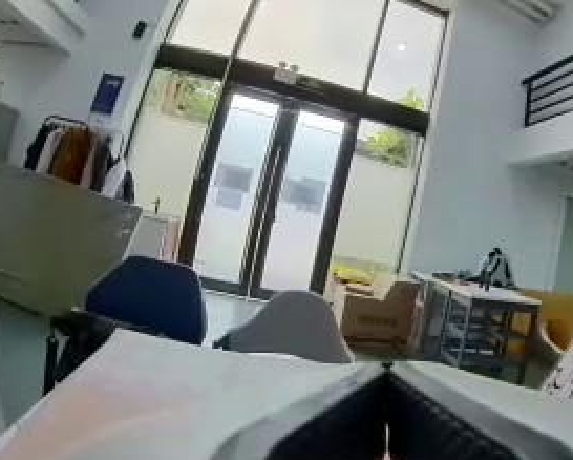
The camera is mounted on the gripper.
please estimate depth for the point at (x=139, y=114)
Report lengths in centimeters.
379.7 cm

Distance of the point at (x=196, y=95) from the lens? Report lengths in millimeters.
3789 mm

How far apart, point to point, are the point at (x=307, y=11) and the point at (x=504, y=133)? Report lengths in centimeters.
317.3 cm

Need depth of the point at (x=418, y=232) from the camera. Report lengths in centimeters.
354.3 cm

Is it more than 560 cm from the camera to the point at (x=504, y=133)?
no

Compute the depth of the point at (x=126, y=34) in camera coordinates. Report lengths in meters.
3.442 m

